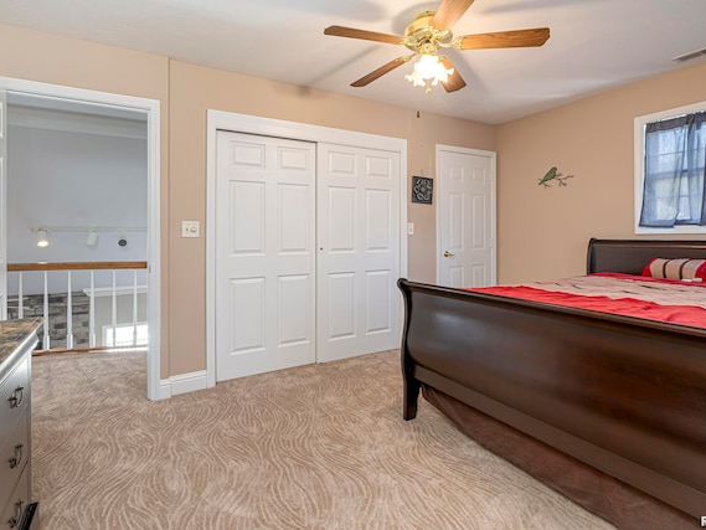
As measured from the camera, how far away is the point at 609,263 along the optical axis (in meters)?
3.40

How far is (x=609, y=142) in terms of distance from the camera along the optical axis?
351 centimetres

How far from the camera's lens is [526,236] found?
4.30m

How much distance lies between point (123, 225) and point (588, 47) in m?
5.96

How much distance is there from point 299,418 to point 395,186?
236 cm

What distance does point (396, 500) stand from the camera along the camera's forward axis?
165 cm

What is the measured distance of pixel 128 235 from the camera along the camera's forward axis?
5.84 metres

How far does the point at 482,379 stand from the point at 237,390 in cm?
183

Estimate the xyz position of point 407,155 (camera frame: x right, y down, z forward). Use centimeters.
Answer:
(54, -108, 390)

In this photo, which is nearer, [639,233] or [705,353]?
[705,353]

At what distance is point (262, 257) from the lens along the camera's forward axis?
10.6 feet

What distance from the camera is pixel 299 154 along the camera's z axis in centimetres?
335

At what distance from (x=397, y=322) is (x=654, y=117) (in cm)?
276

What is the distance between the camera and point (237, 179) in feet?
10.1

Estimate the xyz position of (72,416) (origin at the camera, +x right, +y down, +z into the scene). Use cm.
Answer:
(-178, 96, 244)

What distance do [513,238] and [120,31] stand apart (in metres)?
4.00

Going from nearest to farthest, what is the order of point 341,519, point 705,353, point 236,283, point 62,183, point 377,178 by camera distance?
point 705,353, point 341,519, point 236,283, point 377,178, point 62,183

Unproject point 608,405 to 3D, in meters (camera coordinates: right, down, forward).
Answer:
(0.87, 0.48, 1.35)

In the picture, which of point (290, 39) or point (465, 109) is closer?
point (290, 39)

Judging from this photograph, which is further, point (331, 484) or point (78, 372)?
point (78, 372)

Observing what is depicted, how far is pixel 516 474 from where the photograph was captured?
6.00ft

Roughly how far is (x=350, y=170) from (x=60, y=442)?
2842 millimetres

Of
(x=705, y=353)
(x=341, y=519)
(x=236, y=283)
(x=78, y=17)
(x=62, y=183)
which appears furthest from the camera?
(x=62, y=183)
